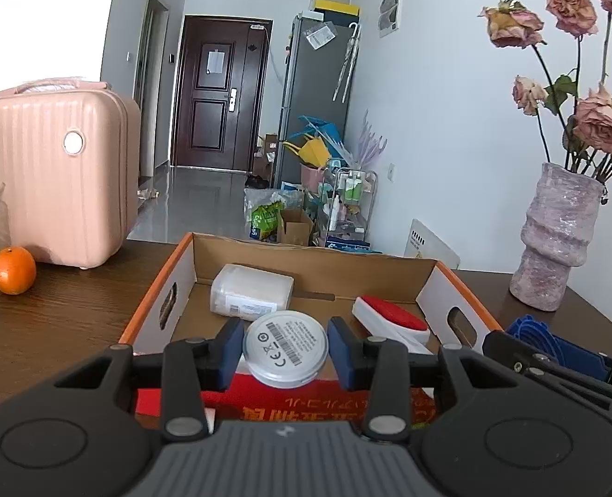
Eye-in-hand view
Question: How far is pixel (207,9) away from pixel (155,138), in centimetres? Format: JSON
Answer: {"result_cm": 192.1}

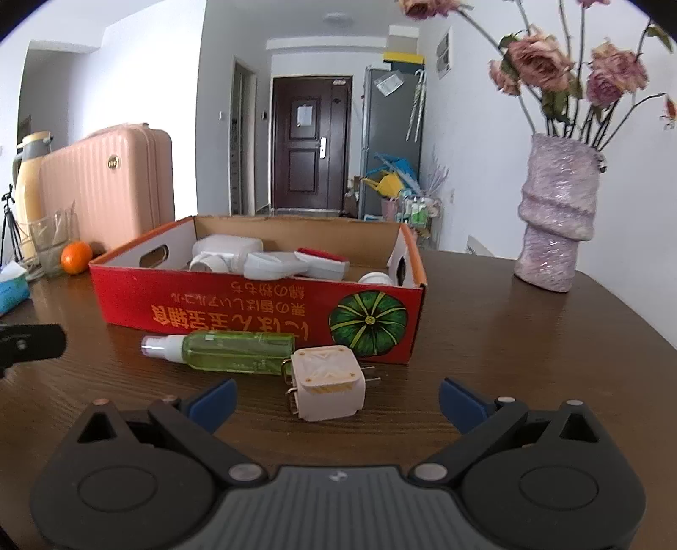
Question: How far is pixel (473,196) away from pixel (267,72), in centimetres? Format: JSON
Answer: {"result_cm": 400.7}

